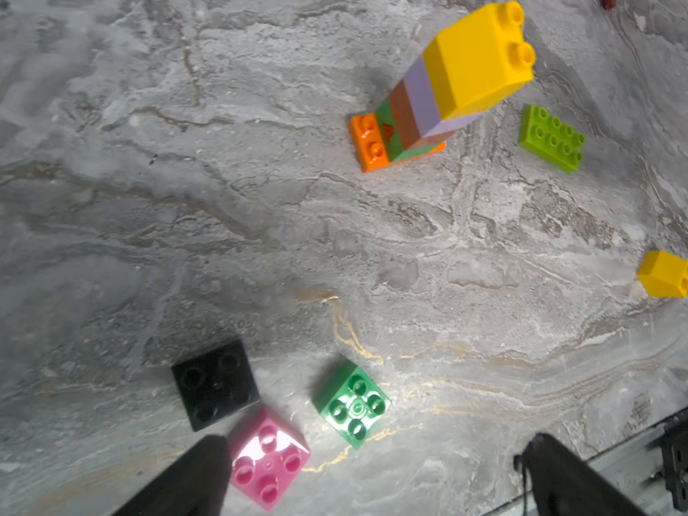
Discarding the one that sits lower in the picture, which of the pink brick at x=269, y=451 or the green brick at x=550, y=138 is kept?
The green brick.
Which direction, right or left, do you sweep the green brick at x=550, y=138 to get it farther from the gripper, as the camera sees it?
Right.
In a sideways sweep starting at the far right edge of the camera view, does the gripper line up with the pink brick at x=269, y=451 after or before its current spot?
After.
Ranking the objects by how close they appear to the image's bottom edge, closest first, does the green brick at x=550, y=138 rank above the pink brick at x=269, y=451?
No.
After rotating the image a quarter turn to the right, would the green brick at x=550, y=138 sit above or below the pink brick at x=269, y=451?
Below.
If the two were slid sideways, each keeping its distance from the camera, until they overlapped in the picture, which of the pink brick at x=269, y=451 or the green brick at x=550, y=138 would be partly hidden?
The green brick.
